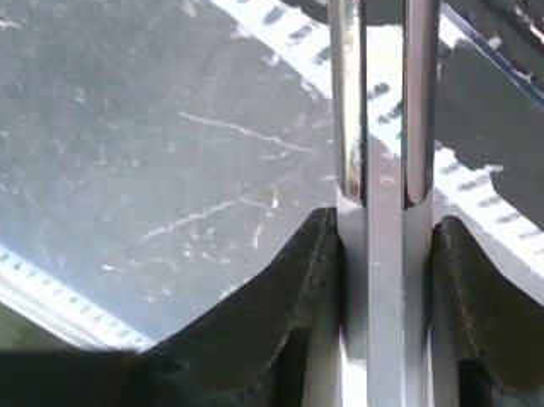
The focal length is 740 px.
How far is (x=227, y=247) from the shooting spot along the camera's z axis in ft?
1.308

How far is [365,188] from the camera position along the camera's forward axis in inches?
4.76

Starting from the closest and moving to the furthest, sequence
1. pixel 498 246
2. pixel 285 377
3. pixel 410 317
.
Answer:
pixel 285 377
pixel 410 317
pixel 498 246

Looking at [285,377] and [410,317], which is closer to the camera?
[285,377]

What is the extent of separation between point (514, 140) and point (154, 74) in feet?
0.479

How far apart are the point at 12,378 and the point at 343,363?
94 millimetres

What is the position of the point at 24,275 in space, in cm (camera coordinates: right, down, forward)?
(-16.9, 4.8, 55.9)

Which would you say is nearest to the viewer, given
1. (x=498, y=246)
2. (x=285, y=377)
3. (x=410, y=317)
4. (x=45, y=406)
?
(x=45, y=406)

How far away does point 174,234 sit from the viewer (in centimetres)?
41.2

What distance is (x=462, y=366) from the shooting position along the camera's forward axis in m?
0.071

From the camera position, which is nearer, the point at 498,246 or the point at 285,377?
the point at 285,377

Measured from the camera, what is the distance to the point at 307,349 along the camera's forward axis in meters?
0.083

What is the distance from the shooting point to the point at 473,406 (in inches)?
2.37

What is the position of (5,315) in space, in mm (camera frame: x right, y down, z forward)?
(-259, 109, 804)

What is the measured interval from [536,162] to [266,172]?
123mm

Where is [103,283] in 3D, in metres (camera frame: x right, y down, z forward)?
(-0.106, 0.051, 0.512)

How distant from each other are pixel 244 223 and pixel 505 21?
0.628 ft

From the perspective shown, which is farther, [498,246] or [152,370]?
[498,246]

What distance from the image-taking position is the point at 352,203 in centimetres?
12.2

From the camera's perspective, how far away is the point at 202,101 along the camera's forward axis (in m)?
0.307

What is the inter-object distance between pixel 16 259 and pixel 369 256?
458 millimetres

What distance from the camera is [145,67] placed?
0.304m

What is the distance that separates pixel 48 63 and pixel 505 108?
19.9 centimetres
